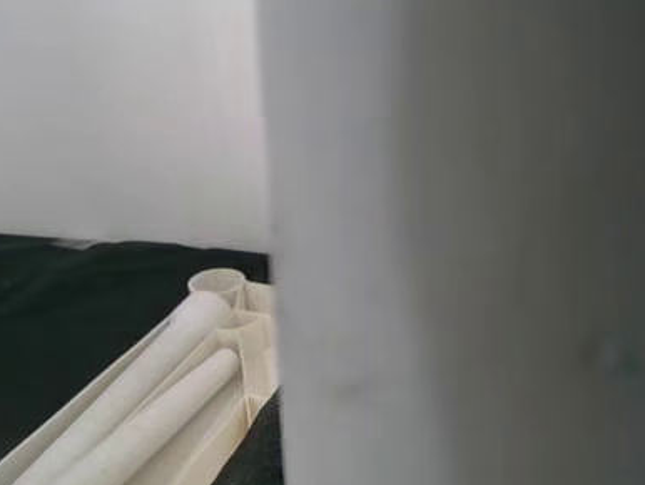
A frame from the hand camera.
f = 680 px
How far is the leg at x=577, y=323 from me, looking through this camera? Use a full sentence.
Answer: Along the camera's viewing axis, the leg at x=577, y=323 is 47 millimetres out.
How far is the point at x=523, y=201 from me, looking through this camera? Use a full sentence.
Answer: Along the camera's viewing axis, the point at x=523, y=201 is 44 millimetres out.
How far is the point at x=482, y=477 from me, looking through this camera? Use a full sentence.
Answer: Along the camera's viewing axis, the point at x=482, y=477 is 51 millimetres out.
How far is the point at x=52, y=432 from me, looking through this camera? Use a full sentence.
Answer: Along the camera's viewing axis, the point at x=52, y=432 is 491 millimetres out.
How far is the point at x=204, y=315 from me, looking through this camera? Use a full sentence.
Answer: Along the camera's viewing axis, the point at x=204, y=315 is 641 millimetres out.
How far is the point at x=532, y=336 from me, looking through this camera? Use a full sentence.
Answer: Along the camera's viewing axis, the point at x=532, y=336 is 47 millimetres out.
